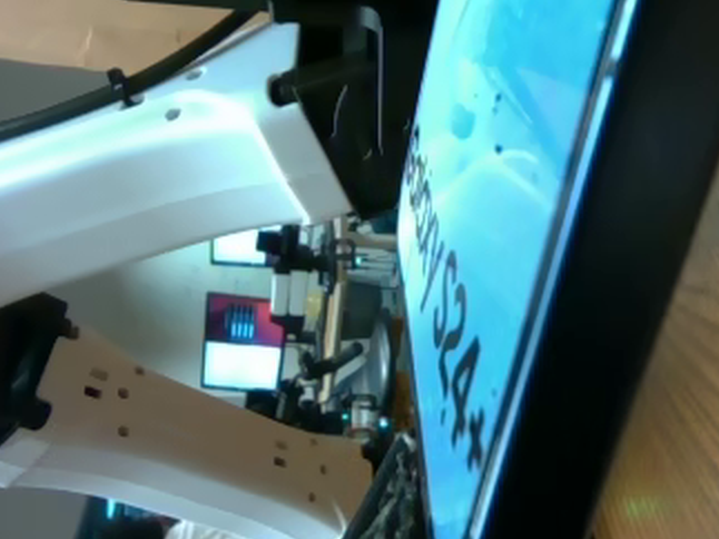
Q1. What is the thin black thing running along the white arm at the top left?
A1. A cable

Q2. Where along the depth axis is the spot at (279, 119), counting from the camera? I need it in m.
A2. Roughly 0.227 meters.

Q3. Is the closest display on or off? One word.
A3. On

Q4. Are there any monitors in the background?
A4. Yes, on the far side of the room

